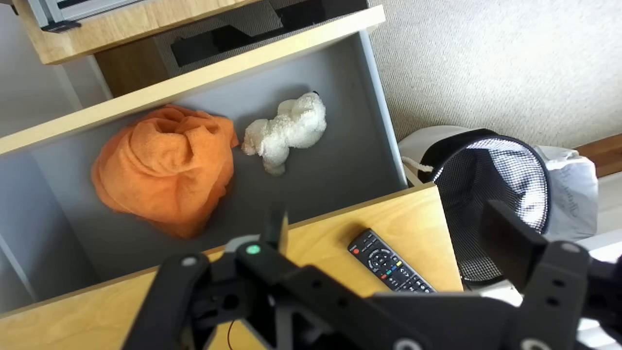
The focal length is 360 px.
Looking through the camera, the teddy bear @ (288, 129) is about 67.5 centimetres away.
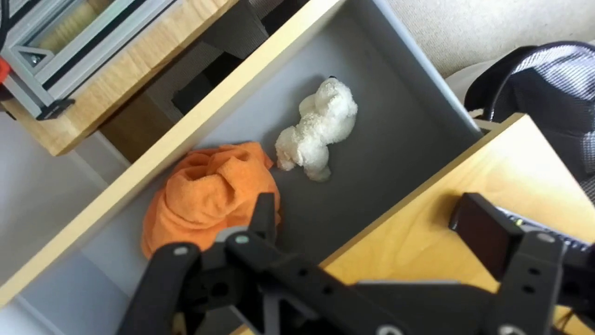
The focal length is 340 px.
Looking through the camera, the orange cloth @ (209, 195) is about 54.5 centimetres away.
